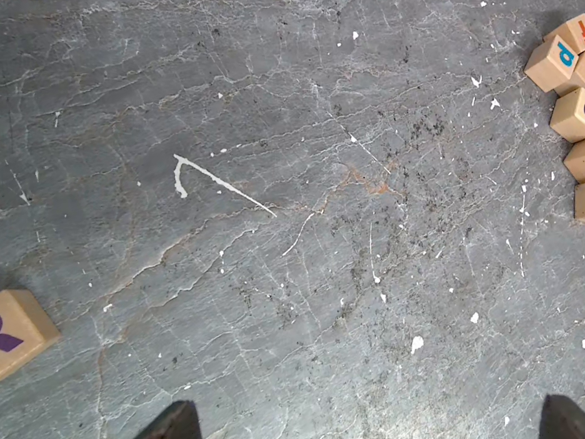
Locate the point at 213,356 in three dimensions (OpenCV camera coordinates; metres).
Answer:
(-0.042, 0.072, 0.259)

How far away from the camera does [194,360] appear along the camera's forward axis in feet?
0.842

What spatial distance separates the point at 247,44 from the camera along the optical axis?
0.289 m

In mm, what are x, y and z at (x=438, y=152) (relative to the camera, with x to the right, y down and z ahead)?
(115, -49, 311)

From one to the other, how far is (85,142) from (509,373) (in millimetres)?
318

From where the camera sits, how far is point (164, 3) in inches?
11.02

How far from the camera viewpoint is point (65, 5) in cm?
26.7

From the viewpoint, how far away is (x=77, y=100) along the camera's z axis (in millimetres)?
261

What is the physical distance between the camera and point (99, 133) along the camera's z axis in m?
0.262

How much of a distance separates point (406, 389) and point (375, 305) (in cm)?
5.6

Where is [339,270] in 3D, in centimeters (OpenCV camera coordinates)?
(3.3, 3.1, 28.1)

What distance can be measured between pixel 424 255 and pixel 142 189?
0.188 meters

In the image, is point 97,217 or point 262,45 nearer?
point 97,217

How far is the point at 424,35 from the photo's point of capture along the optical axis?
12.74 inches

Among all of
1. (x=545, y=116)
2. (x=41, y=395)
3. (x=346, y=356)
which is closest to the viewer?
(x=41, y=395)

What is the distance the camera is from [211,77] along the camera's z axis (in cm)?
28.0

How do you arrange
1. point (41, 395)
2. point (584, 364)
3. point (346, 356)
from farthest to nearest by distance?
point (584, 364) > point (346, 356) > point (41, 395)

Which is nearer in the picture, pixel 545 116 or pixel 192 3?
pixel 192 3

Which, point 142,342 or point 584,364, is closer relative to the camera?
point 142,342

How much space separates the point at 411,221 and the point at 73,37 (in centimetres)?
23.7

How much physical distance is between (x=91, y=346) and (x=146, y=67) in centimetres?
15.2

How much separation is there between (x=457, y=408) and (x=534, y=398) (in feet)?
0.228

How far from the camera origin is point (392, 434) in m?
0.274
